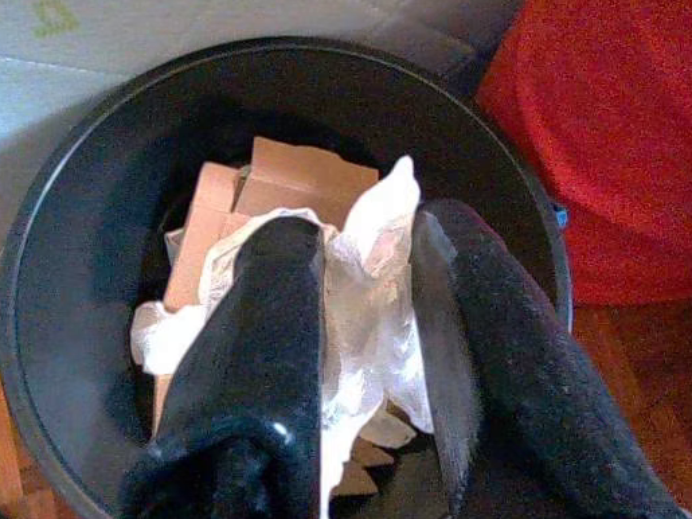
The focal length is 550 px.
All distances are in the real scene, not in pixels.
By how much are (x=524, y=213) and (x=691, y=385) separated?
1.596ft

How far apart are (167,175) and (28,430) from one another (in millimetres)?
200

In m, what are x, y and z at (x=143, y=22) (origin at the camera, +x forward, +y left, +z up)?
(0.274, 0.103, 0.120)

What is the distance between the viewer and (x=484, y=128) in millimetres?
333

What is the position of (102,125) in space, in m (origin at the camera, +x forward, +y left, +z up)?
(0.315, 0.140, 0.077)

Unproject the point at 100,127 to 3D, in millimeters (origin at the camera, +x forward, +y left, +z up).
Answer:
(314, 141, 76)

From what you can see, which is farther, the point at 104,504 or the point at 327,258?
the point at 104,504

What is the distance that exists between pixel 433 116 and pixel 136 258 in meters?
0.247

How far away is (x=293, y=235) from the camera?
0.081 m

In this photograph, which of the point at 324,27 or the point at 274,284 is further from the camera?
the point at 324,27

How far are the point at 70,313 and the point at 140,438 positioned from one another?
0.301 feet

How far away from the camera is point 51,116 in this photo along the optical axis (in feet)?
1.052

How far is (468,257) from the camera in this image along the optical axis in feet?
0.232

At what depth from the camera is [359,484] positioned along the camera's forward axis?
36.5 centimetres

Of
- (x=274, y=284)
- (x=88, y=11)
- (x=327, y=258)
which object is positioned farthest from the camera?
(x=88, y=11)

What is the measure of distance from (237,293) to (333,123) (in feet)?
1.146

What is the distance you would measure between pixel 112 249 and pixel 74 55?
147 millimetres

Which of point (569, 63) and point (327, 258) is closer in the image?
point (327, 258)

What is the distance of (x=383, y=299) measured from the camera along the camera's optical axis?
9.9 cm

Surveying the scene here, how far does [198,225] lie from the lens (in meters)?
0.415

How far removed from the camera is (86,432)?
11.96 inches

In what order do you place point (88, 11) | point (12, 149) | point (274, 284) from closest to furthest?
point (274, 284) < point (88, 11) < point (12, 149)

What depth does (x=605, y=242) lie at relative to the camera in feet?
1.169
